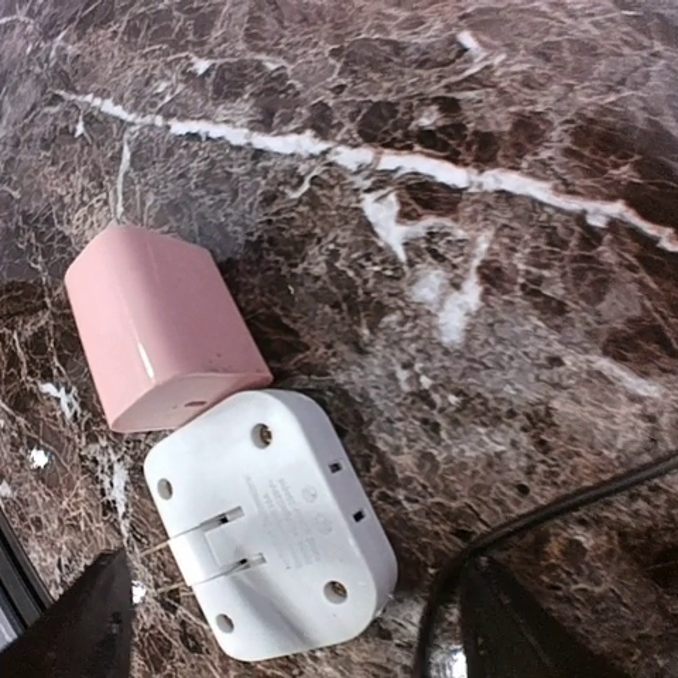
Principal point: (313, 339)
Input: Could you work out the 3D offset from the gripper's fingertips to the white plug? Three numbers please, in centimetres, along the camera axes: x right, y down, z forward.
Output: (-0.8, -0.4, 1.1)
